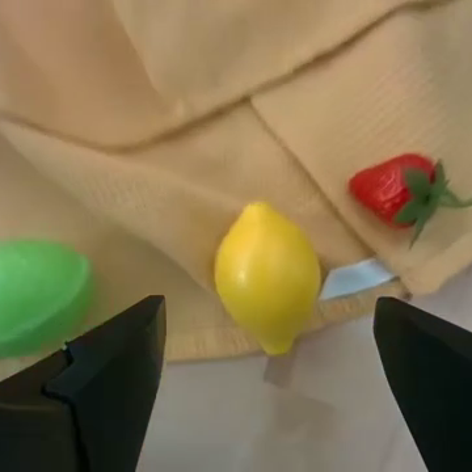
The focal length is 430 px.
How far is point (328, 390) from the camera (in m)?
0.20
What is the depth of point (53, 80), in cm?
21.3
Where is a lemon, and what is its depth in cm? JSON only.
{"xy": [266, 273], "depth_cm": 16.6}
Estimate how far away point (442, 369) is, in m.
0.08
